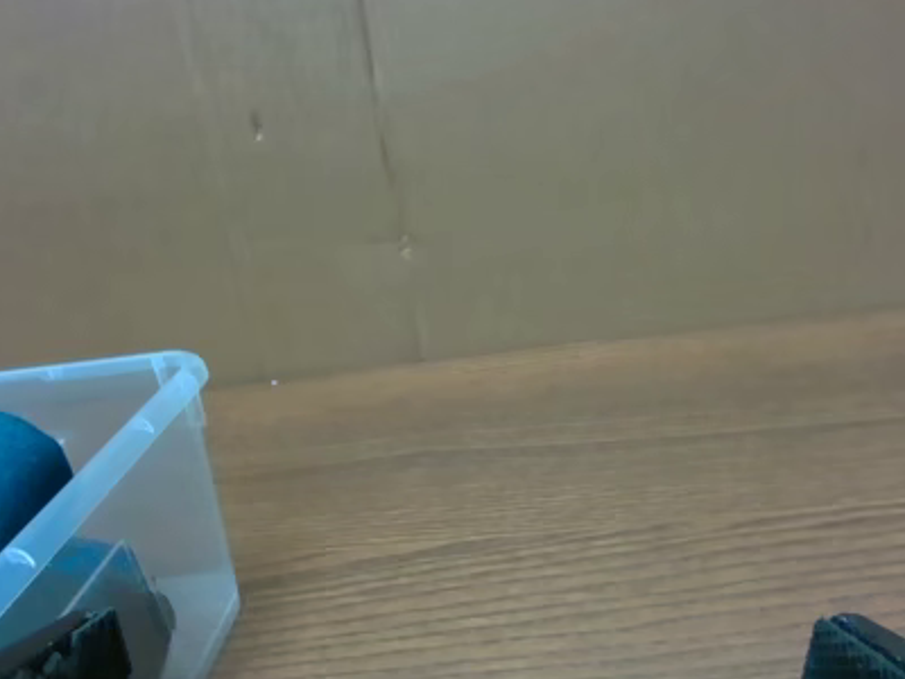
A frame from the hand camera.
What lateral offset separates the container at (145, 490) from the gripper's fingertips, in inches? The side offset from the fingertips to the container at (145, 490) works out to 5.1 in to the left.
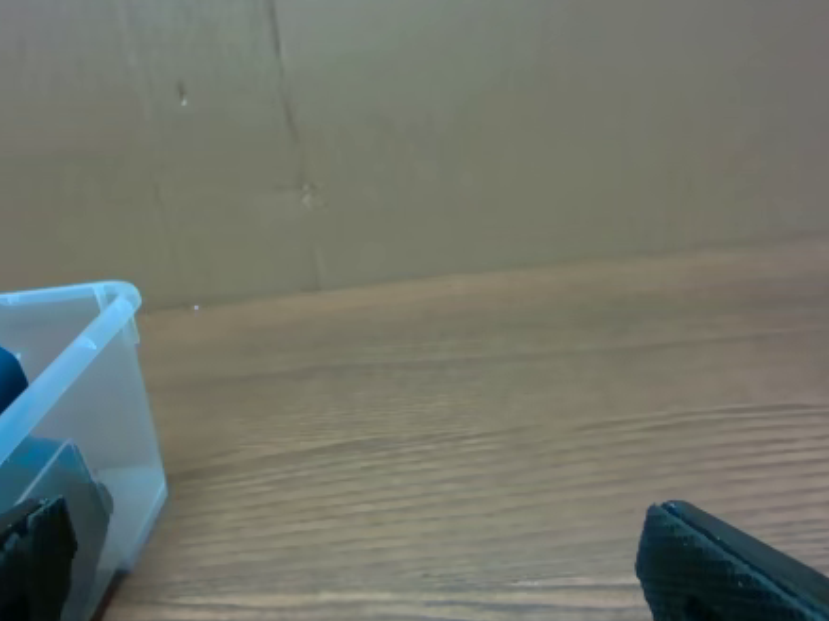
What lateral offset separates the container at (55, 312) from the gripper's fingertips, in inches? The side offset from the fingertips to the container at (55, 312) works out to 7.3 in to the left.
